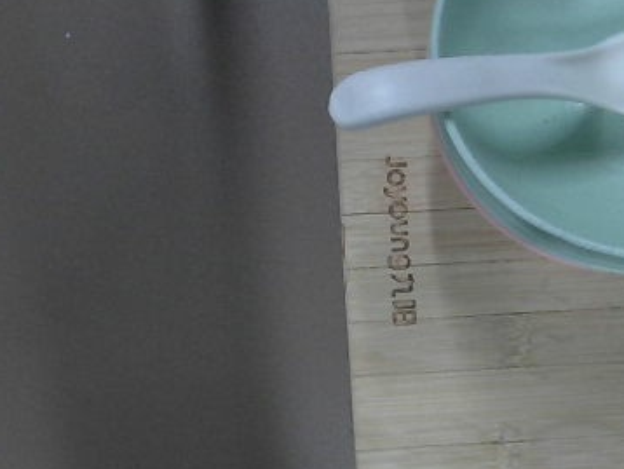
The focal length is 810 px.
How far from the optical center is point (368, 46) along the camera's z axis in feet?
1.091

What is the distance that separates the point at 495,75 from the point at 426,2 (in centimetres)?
11.0

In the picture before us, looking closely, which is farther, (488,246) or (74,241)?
(74,241)

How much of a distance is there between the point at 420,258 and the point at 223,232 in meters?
0.085

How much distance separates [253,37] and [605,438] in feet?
0.734

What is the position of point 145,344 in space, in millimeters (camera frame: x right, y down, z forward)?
(-71, 47, 350)

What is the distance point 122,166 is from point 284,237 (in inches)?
2.99

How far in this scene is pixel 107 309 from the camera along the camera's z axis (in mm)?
352

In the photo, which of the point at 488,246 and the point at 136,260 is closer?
the point at 488,246

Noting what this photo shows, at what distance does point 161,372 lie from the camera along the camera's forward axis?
1.147ft

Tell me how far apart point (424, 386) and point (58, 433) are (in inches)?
6.19

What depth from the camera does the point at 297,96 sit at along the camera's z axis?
0.346 m

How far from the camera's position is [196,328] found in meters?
0.349

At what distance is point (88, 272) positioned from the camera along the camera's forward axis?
353 millimetres

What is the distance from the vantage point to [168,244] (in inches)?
13.78

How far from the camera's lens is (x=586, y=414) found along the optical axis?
325 millimetres

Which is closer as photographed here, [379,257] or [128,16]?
[379,257]

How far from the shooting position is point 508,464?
32.7cm

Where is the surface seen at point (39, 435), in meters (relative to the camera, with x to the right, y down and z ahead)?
(-0.116, 0.085, 0.354)

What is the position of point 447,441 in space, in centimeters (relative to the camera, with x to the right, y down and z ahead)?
(5.5, 8.5, 32.9)

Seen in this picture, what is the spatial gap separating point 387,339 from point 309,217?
0.202 feet
